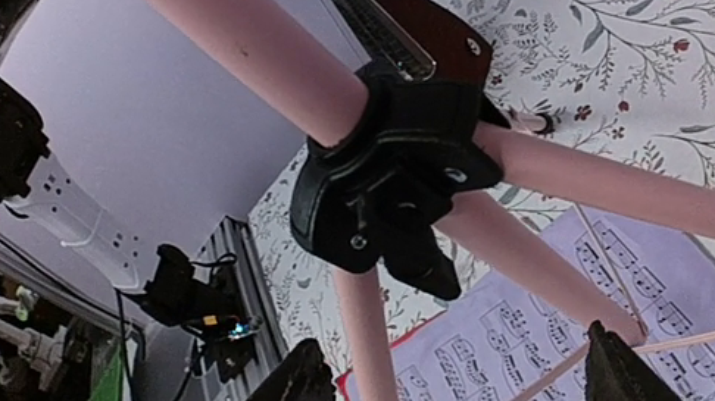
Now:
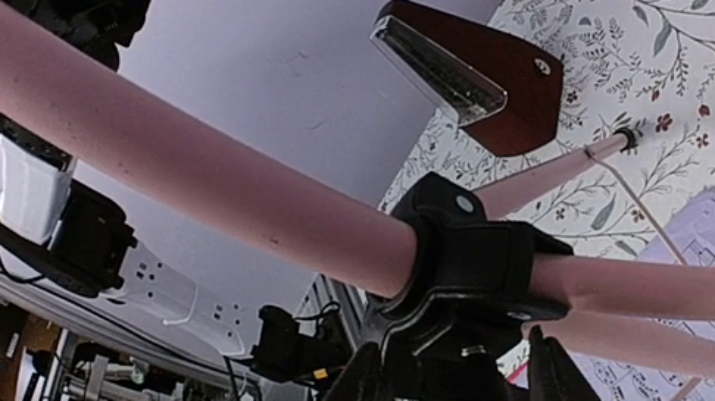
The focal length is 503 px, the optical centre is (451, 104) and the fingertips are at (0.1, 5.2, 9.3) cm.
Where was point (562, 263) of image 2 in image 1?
[502, 135]
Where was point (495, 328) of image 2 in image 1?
[429, 188]
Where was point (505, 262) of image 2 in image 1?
[453, 112]
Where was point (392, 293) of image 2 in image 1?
[337, 137]
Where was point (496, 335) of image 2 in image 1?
[430, 195]
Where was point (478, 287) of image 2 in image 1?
[427, 130]
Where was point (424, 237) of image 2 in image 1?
[376, 92]
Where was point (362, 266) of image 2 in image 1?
[315, 100]
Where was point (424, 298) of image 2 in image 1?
[370, 143]
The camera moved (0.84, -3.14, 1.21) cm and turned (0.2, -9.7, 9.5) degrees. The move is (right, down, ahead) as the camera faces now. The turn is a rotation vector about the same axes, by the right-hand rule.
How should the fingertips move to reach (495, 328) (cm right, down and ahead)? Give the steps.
Match in image 1: (429, 188)
Lens distortion: too large to triangulate
Estimated depth ≈ 10.3 cm
Right of the camera ≈ 1.0 cm
Down from the camera ≈ 4.9 cm
From the fingertips = (right, down, depth) − fingertips = (1.0, 4.9, 10.3) − (0.1, 5.2, 9.3) = (0.9, -0.3, 1.0) cm
Between the fingers? maybe
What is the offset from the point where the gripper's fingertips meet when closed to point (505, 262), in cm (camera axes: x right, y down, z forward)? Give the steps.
Match in image 1: (453, 112)
Lens distortion: small
Without the rotation = (453, 112) rotated by (-0.2, 9.7, -9.5) degrees = (540, 106)
Disparity in y = 106 − 262 = -156 px
Pixels from centre = 106 − 104 = 2 px
Depth = (focal length × move down − pixels from centre × move ahead) / disparity = (503 × (-3.14) − 2 × 1.21) / (-156) = (-1579.42 − 2.42) / (-156) = -1581.84 / (-156) = 10.1 cm
Right of the camera = (x − centre x) × depth / focal length = (505 − 451) × 10.1 / 503 = 1.1 cm
Down from the camera = (y − centre y) × depth / focal length = (262 − 104) × 10.1 / 503 = 3.2 cm
From the fingertips = (right, down, depth) − fingertips = (1.1, 3.2, 10.1) − (0.1, 5.2, 9.3) = (1.0, -2.0, 0.8) cm
Between the fingers? no
